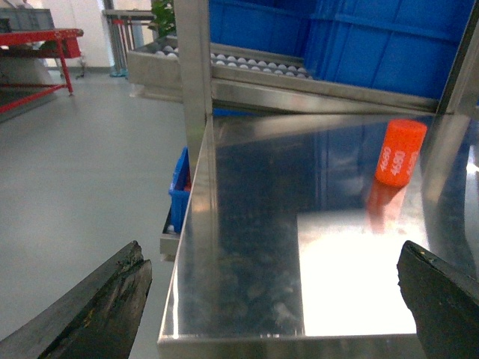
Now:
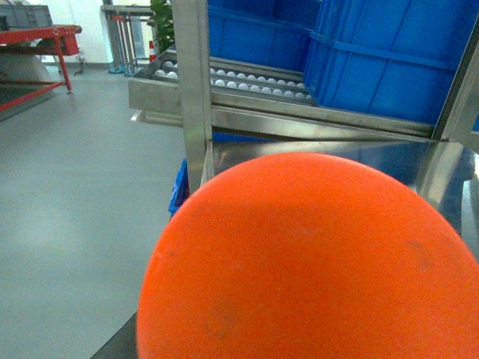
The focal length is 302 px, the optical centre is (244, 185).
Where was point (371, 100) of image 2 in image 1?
[374, 75]
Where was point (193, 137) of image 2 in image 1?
[193, 110]
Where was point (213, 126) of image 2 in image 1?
[213, 99]
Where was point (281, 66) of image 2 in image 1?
[282, 52]
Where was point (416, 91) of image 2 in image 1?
[419, 65]
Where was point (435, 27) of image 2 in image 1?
out of view
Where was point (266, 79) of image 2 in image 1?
[267, 64]
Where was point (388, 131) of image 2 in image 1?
[392, 105]
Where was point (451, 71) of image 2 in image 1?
[454, 42]
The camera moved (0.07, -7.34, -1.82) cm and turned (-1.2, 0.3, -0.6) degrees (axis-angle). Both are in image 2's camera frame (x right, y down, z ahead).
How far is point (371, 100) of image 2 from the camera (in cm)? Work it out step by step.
In image 1: (374, 75)
Lens distortion: small
Without the rotation = (374, 75) rotated by (1.2, -0.3, 0.6) degrees = (374, 69)
Parallax in y = 69 - 100 = -31 px
Pixels from centre = 69 - 185 = -116 px
Depth = (focal length * move down - pixels from centre * move ahead) / parallax = (302 * (-7.34) - (-116) * (-1.82)) / (-31) = (-2216.68 - 211.12) / (-31) = -2427.8 / (-31) = 78.3 cm
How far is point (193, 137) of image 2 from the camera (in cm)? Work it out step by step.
In image 1: (193, 110)
Lens distortion: small
Without the rotation = (193, 110) rotated by (1.2, -0.3, 0.6) degrees = (192, 103)
Parallax in y = 103 - 137 = -34 px
Pixels from centre = 103 - 185 = -82 px
Depth = (focal length * move down - pixels from centre * move ahead) / parallax = (302 * (-7.34) - (-82) * (-1.82)) / (-34) = (-2216.68 - 149.24) / (-34) = -2365.92 / (-34) = 69.6 cm
